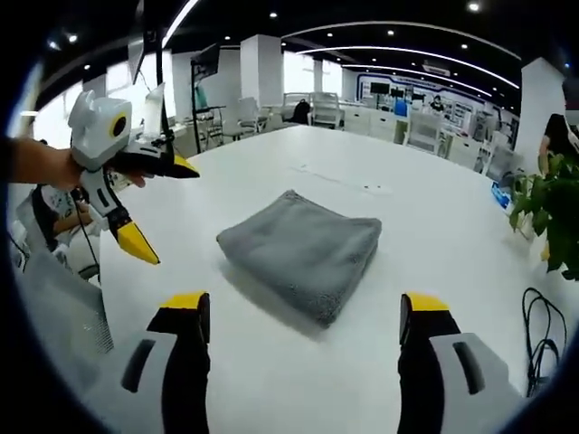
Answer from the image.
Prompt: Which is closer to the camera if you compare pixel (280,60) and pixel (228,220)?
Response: Pixel (228,220) is in front.

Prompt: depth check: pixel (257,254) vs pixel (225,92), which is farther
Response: My answer is pixel (225,92).

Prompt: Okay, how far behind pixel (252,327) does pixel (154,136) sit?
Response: Roughly 42.4 centimetres farther from the camera.

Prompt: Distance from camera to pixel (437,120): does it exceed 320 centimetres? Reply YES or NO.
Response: NO

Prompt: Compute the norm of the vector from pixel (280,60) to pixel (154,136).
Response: Looks like 464.7 centimetres.

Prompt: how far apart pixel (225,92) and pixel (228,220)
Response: Roughly 499.4 centimetres in a straight line.

